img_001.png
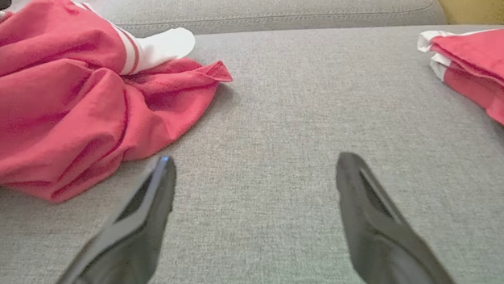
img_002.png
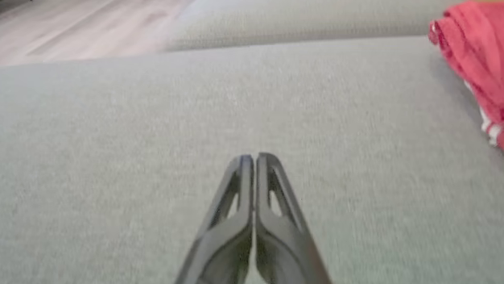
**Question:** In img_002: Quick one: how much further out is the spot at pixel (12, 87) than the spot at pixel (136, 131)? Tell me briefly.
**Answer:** Estimated 11.6 cm.

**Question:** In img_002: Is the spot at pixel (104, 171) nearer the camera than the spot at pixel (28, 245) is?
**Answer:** no

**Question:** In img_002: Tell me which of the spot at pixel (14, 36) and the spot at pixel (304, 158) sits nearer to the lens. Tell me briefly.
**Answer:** Going with the spot at pixel (304, 158).

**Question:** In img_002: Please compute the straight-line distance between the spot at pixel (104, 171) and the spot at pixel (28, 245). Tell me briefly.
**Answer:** Around 6.6 cm.

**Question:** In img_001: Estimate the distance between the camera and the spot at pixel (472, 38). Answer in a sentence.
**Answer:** I'd estimate 28.3 cm.

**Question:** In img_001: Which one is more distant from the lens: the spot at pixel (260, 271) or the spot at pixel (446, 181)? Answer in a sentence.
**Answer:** The spot at pixel (446, 181) is further away.

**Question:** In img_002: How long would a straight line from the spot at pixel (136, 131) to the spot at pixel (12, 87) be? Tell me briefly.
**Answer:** Straight line: 21.1 cm.

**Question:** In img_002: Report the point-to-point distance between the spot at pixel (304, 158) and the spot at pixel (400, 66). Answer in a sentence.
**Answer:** It's about 16.8 cm.

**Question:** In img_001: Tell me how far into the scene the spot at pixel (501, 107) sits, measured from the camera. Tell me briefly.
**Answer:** Somewhere near 23.2 cm.

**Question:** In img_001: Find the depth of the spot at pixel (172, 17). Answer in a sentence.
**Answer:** Its depth is about 57.3 cm.

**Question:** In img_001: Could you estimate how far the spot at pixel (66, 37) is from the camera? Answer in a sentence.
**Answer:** The depth is 23.3 cm.

